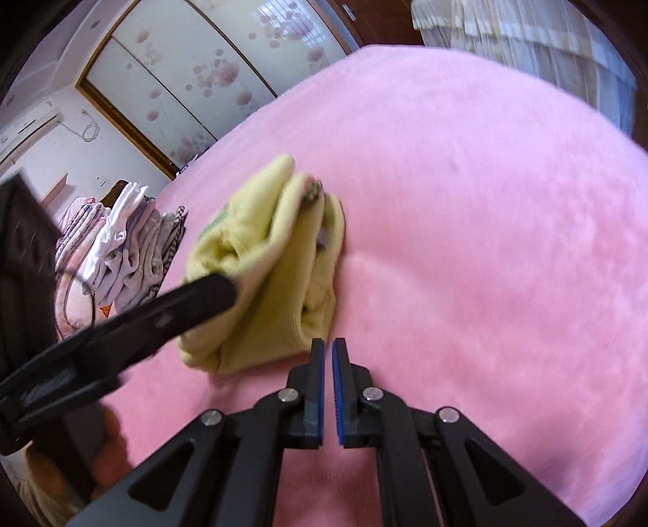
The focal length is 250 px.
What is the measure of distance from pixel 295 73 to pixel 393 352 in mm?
2223

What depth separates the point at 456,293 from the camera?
134 millimetres

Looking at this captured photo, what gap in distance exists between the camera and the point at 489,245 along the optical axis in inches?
5.26

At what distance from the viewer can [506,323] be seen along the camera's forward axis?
10.8cm

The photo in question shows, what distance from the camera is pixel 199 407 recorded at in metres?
0.198

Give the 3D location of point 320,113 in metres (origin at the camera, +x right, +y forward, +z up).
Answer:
(-0.010, 0.443, 0.358)

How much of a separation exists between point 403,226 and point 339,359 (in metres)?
0.123

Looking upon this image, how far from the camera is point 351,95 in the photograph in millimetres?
422

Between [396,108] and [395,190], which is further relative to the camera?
[396,108]

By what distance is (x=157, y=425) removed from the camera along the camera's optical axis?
0.224 meters

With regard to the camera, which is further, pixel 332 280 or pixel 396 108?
pixel 396 108

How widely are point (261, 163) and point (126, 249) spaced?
335 millimetres

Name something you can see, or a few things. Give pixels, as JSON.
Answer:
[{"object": "folded sweater", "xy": [276, 275]}]

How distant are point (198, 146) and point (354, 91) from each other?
2.199 metres

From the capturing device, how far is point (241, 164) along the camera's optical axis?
54.6cm

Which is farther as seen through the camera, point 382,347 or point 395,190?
point 395,190

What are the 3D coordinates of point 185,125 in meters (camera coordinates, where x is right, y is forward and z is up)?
(-1.327, 1.734, 1.469)

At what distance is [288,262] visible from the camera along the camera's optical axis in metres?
0.150
